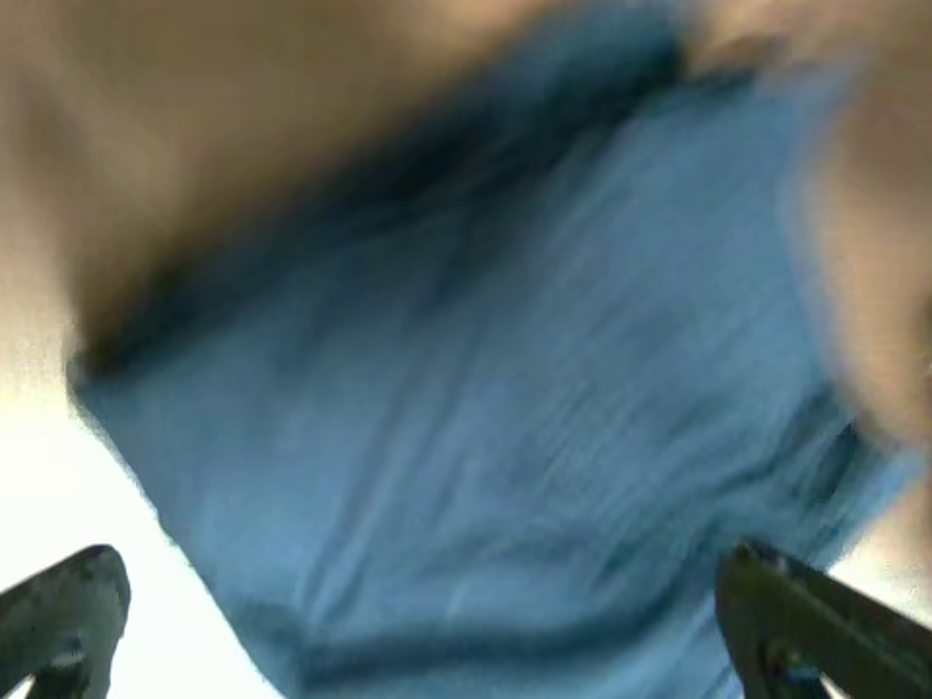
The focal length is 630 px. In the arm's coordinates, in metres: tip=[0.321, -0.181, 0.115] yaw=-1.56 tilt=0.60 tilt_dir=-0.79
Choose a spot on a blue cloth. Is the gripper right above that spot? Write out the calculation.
Blue cloth: pixel (465, 406)
Spot straight below the gripper: (255, 433)
Gap right in the picture ≈ 0.076 m
Gap up in the picture ≈ 0.005 m
Picture right, in the arm's axes = (cos(yaw), sin(yaw)) = (cos(-1.56), sin(-1.56)) = (0.011, -1.000)
Picture up, in the arm's axes = (-sin(yaw), cos(yaw)) = (1.000, 0.011)
Move = gap right × picture right + gap up × picture up = 0.076 × (0.011, -1.000) + 0.005 × (1.000, 0.011) = (0.006, -0.076) m
Goal = tip + move = (0.321, -0.181) + (0.006, -0.076) = (0.327, -0.257) m
Length of the move = √(0.006² + (-0.076)²) = 0.076 m
Lined up (within 0.02 m)? 0.076 ≥ 0.02, so no
